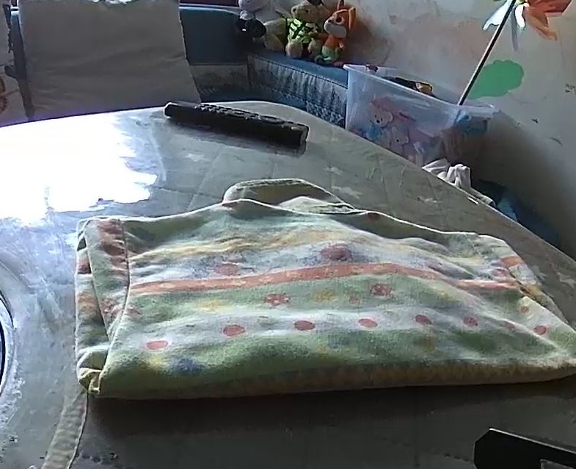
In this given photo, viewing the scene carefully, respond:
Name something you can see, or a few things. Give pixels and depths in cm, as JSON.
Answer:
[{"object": "plastic storage box", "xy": [410, 120], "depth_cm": 158.6}, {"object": "black remote control", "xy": [238, 124], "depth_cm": 61.4}]

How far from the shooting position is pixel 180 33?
1.91 metres

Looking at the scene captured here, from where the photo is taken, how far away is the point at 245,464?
0.675 feet

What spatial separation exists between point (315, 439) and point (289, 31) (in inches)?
82.24

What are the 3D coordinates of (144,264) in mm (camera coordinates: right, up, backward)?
(-78, -16, -293)

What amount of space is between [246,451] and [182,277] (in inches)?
4.20

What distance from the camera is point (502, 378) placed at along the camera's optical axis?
11.08 inches

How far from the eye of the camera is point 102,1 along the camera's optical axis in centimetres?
171.3

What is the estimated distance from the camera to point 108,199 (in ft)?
1.33

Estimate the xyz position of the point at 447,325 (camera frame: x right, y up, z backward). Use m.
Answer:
(0.090, -0.047, -0.293)

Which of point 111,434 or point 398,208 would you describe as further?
point 398,208

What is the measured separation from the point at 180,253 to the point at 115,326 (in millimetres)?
75

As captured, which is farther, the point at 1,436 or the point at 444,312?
the point at 444,312

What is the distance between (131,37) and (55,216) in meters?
1.62

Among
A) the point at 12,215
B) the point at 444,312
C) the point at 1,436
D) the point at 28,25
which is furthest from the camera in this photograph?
the point at 28,25

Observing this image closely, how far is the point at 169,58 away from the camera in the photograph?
1884 mm

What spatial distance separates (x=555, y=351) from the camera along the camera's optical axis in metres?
0.31

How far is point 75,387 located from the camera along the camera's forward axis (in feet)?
0.73
